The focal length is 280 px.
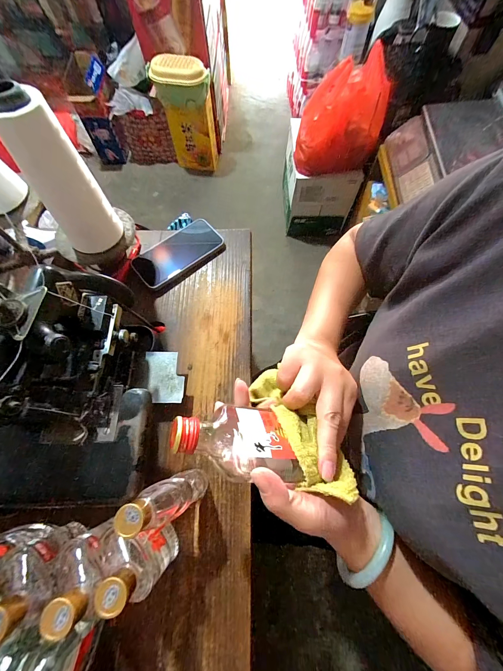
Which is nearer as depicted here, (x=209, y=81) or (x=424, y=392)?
(x=424, y=392)

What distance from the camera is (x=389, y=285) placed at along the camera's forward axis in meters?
0.36

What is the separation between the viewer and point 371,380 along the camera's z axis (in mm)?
282

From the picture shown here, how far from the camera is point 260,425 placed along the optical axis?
0.25 m

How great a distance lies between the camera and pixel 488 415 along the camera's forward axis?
0.21 m

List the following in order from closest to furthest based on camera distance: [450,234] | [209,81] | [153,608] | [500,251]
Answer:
[500,251], [450,234], [153,608], [209,81]

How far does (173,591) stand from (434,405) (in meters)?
0.35

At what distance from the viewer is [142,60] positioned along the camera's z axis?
4.123 feet

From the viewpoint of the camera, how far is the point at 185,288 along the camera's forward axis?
1.509ft

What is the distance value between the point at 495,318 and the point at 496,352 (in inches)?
1.01

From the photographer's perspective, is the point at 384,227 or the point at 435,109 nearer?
the point at 384,227

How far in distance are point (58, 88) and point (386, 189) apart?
1897 millimetres

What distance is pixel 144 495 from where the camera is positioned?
0.866ft

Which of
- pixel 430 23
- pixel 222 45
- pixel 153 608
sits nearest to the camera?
pixel 153 608

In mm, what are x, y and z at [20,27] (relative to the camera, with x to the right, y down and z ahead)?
(-1137, -1513, 1367)

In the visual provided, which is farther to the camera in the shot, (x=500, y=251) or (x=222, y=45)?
(x=222, y=45)

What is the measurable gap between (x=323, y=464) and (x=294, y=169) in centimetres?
120.5

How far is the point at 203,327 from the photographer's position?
436 millimetres

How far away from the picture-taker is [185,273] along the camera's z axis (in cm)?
46.6

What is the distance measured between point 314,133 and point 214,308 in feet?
3.06

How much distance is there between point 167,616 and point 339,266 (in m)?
0.47

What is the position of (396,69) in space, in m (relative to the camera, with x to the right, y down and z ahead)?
(0.482, -0.885, 0.927)

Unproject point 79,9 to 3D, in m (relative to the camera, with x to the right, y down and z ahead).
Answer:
(-0.778, -1.476, 1.260)
